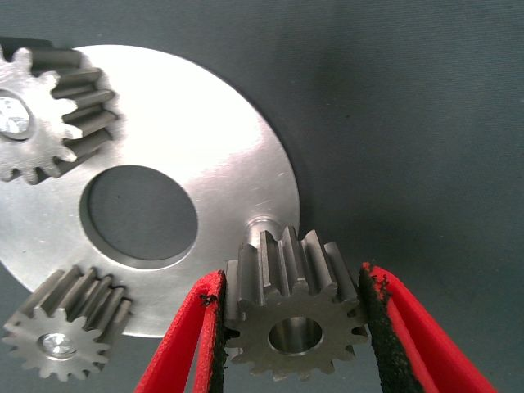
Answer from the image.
Prompt: is the smaller gear at 294,315 over 70 millimeters wide
Answer yes or no.
Response: No

